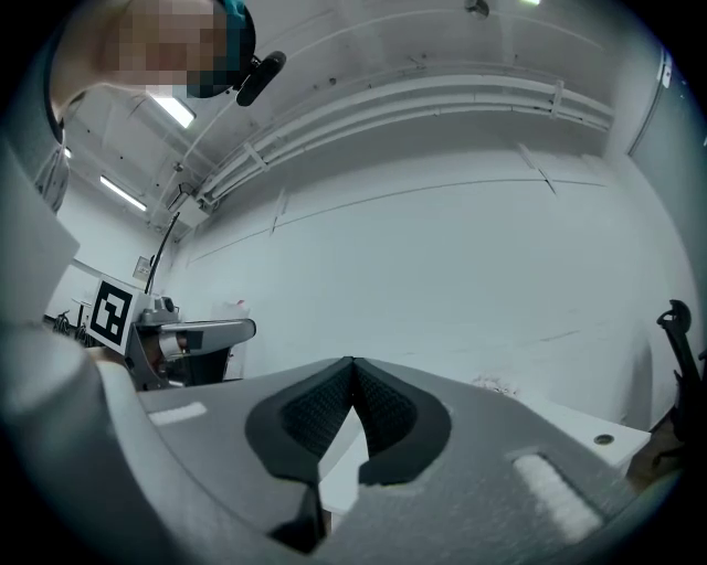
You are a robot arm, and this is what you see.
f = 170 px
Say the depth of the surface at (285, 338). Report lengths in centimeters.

The distance from the camera to the surface at (285, 338) is 103.0 cm.

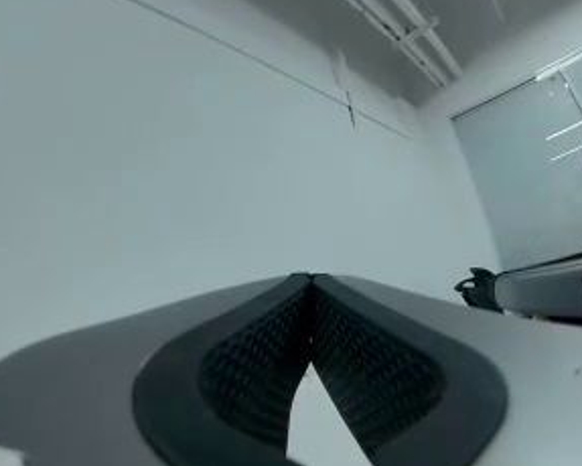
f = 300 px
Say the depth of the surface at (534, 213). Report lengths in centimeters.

The distance from the camera to the surface at (534, 213) is 204.0 cm.

